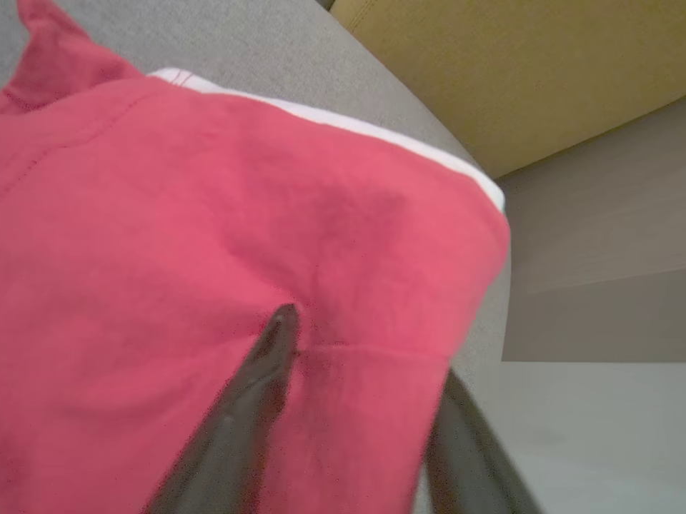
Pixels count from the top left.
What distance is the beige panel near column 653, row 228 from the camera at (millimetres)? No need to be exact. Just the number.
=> 331
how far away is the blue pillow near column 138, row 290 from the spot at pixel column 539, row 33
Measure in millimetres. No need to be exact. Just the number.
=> Blue pillow not found.
